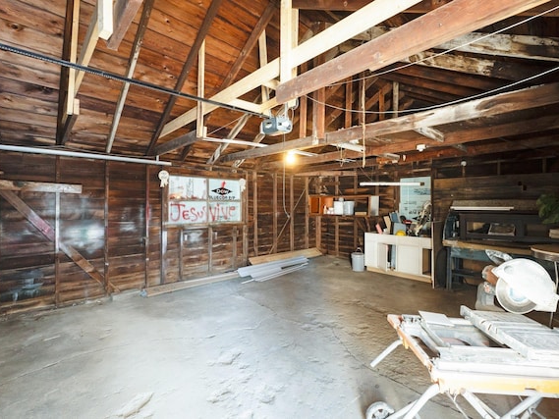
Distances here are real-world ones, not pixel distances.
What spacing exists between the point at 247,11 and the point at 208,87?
115cm

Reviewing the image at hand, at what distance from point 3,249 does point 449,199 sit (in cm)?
761

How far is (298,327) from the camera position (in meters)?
3.42

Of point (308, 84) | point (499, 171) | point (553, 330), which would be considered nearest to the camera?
point (553, 330)

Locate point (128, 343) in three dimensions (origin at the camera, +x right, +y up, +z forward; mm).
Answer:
(-1716, -1531, 3083)

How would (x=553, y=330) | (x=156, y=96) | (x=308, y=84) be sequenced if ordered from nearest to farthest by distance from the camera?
(x=553, y=330), (x=308, y=84), (x=156, y=96)

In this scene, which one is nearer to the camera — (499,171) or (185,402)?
(185,402)

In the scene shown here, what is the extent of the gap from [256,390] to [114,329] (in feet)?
7.37

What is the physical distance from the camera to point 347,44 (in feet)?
11.7

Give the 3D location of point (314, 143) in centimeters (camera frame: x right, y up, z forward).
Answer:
(50, 92, 372)

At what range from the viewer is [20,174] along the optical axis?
395cm

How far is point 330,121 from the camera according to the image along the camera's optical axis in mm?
4769

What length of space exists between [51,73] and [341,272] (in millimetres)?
5863

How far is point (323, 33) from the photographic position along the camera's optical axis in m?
1.91

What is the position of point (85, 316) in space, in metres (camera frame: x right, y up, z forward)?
(-2.75, -1.52, 3.87)

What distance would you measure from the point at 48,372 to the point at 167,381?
119 cm

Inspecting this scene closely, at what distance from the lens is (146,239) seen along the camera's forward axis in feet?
16.3

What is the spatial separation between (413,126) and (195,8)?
2.76 m

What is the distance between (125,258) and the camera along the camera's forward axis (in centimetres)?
480

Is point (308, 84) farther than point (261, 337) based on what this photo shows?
No

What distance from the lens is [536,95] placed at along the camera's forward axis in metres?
2.23

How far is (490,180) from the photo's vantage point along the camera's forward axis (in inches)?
194

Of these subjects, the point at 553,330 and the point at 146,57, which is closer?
the point at 553,330
